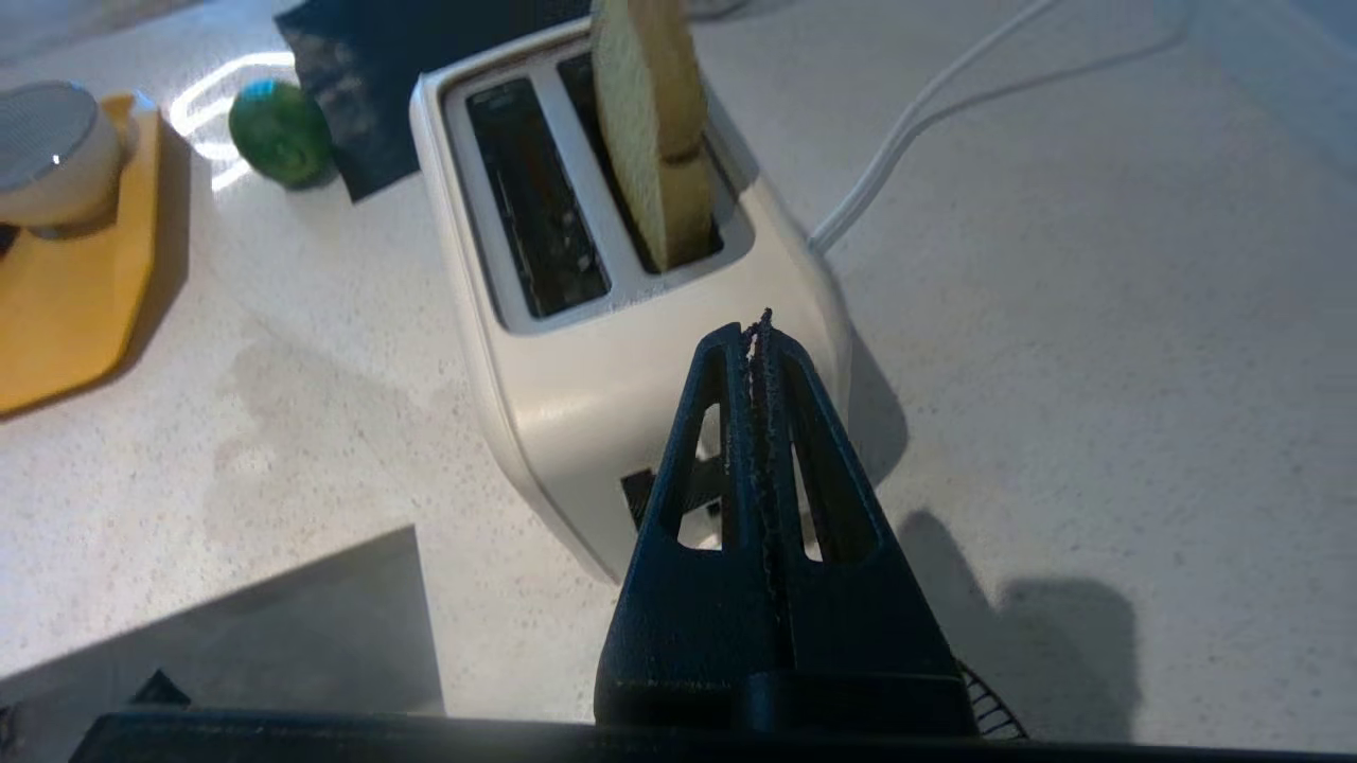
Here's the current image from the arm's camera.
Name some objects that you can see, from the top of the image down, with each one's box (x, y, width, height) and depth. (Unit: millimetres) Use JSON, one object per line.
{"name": "white power cord", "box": [808, 0, 251, 254], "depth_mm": 446}
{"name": "bread slice", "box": [592, 0, 120, 271], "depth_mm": 205}
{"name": "black cloth", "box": [276, 0, 313, 202], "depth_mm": 592}
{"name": "white toaster", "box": [410, 19, 441, 561], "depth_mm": 225}
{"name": "green lime", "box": [228, 81, 103, 106], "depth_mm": 486}
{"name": "white bowl", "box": [0, 83, 122, 145], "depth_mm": 501}
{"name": "yellow tray", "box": [0, 94, 162, 320], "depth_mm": 496}

